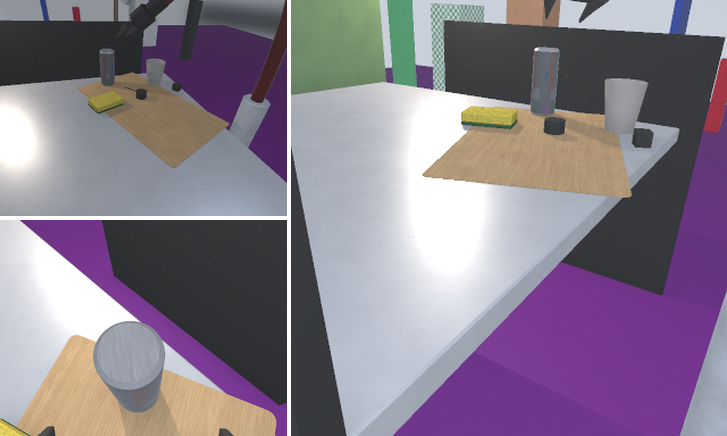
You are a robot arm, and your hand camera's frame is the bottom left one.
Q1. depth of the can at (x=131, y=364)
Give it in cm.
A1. 16.2 centimetres

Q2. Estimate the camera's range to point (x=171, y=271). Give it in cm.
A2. 75.4 centimetres

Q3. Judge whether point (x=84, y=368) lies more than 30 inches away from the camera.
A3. No

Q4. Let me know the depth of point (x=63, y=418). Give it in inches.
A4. 10.8 inches

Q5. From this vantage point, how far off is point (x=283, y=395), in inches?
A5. 30.7 inches

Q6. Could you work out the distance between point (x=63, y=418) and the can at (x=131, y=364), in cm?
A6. 16.3 centimetres

